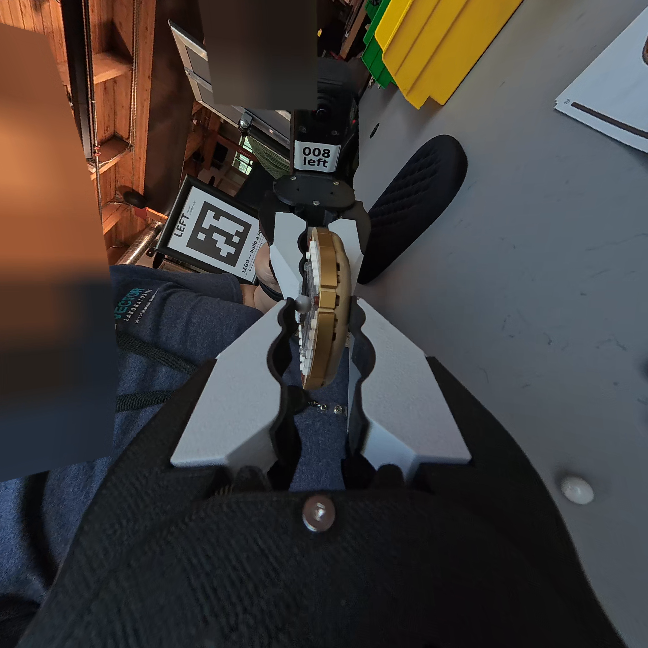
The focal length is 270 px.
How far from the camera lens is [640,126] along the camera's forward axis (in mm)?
143

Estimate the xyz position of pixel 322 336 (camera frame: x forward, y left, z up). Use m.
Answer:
(0.136, 0.001, -0.007)

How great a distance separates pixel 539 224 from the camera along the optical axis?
175 mm

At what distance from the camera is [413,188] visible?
0.997 feet

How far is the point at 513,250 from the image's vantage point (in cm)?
18.4

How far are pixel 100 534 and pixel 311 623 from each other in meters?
0.04

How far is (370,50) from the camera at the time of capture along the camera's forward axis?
54.8cm

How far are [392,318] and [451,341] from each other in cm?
8.7

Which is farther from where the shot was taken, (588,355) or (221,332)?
(221,332)

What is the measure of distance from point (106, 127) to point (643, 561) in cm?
645.9

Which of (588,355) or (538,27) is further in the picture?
(538,27)

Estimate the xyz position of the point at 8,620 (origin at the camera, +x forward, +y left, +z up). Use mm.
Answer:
(186, 216, -203)

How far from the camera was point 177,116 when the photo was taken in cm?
450.8

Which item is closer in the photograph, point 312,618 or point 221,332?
point 312,618

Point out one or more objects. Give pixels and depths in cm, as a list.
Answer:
- grey bench [525, 280]: 16.9 cm

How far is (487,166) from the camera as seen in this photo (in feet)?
0.78

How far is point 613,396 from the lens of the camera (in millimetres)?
115

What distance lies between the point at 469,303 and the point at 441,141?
0.20 metres
